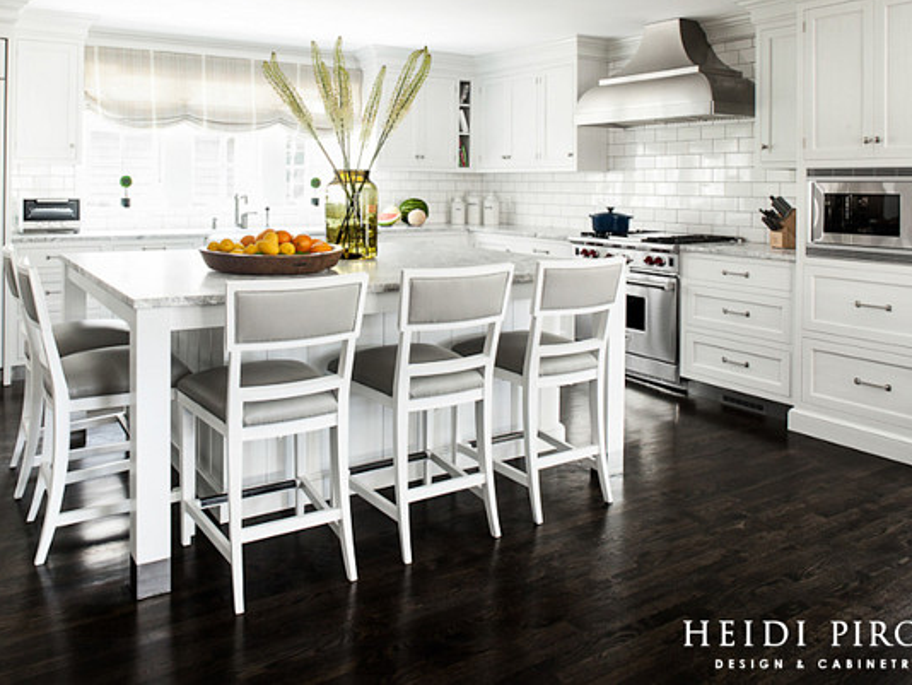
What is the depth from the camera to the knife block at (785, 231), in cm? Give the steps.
Edges: (791, 210), (791, 249)
True size across the line of sight ~ 22.9 cm
Apparent size = 249 - 210 = 39 px
Focal length ~ 870 px
Depth = focal length * true size / apparent size = 870 * 22.9 / 39 = 510.8 cm
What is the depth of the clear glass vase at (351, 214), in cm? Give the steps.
Edges: (351, 170), (351, 258)
True size across the line of sight ~ 39.5 cm
Apparent size = 258 - 170 = 88 px
Depth = focal length * true size / apparent size = 870 * 39.5 / 88 = 390.5 cm
